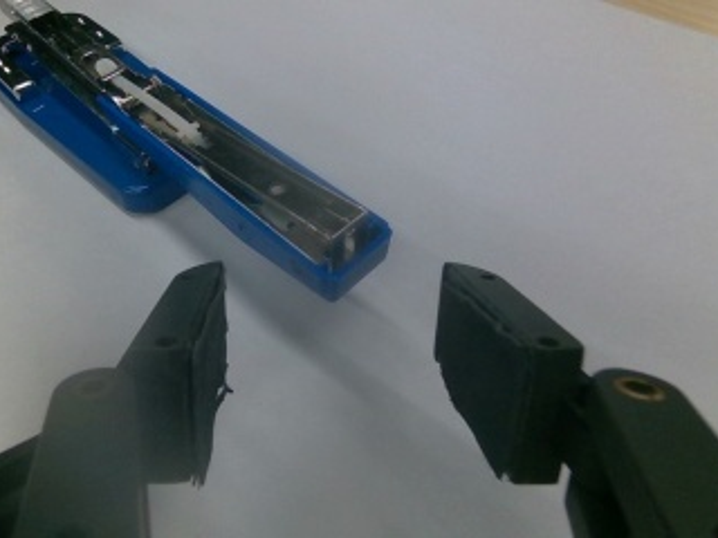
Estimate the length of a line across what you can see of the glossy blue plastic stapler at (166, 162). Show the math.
Physical span ≈ 4.6 cm
Opposite edges: (133, 212), (207, 105)
Apparent span = √((207 - 133)² + (212 - 105)²) = 130 px
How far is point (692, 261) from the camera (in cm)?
15.7
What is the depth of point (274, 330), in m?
0.149
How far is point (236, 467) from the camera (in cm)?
12.6
